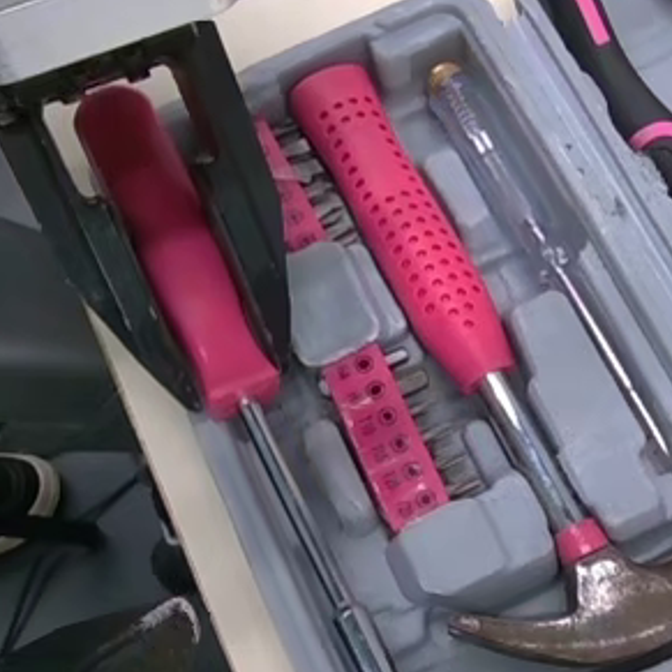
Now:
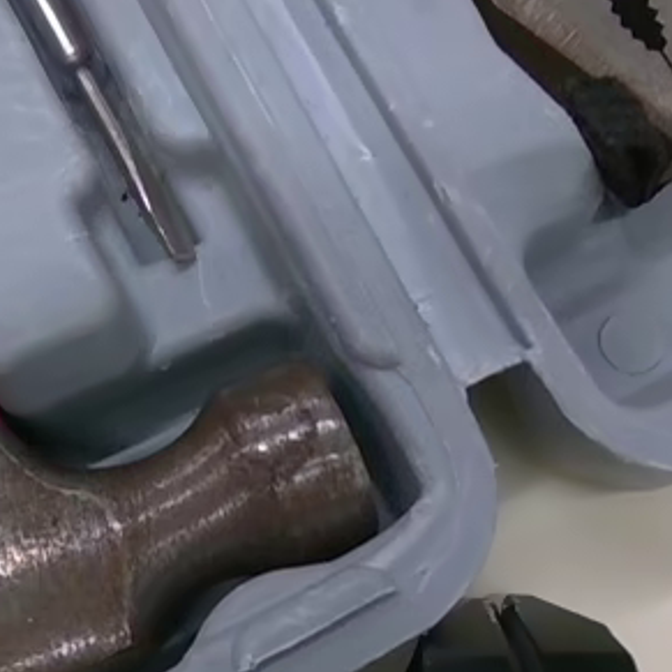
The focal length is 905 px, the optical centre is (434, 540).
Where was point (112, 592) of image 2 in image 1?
[671, 615]
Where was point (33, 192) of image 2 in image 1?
[624, 450]
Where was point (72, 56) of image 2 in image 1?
[628, 386]
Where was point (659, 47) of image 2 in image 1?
out of view
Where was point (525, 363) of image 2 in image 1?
out of view
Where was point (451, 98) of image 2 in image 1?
out of view
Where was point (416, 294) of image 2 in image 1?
out of view
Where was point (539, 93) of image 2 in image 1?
out of view
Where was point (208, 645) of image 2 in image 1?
out of view
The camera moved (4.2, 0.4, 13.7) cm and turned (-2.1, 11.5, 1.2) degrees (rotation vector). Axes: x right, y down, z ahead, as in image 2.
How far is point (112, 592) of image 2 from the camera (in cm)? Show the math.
In image 1: (671, 615)
Lens distortion: small
With the camera's turn undone = (671, 615) rotated by (2.1, -11.5, -1.2) degrees = (485, 577)
Shift in x = 485 - 112 = 373 px
Pixels from centre = 485 - 434 = 51 px
Depth = (focal length * move right - pixels from centre * move ahead) / shift = (905 * 4.2 - 51 * 13.7) / 373 = (3801 - 698.7) / 373 = 3102.3 / 373 = 8.3 cm
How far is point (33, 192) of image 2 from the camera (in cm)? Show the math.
In image 1: (624, 450)
Lens distortion: small
With the camera's turn undone = (624, 450) rotated by (2.1, -11.5, -1.2) degrees = (438, 417)
Shift in x = 438 - 33 = 405 px
Pixels from centre = 438 - 434 = 4 px
Depth = (focal length * move right - pixels from centre * move ahead) / shift = (905 * 4.2 - 4 * 13.7) / 405 = (3801 - 54.8) / 405 = 3746.2 / 405 = 9.2 cm
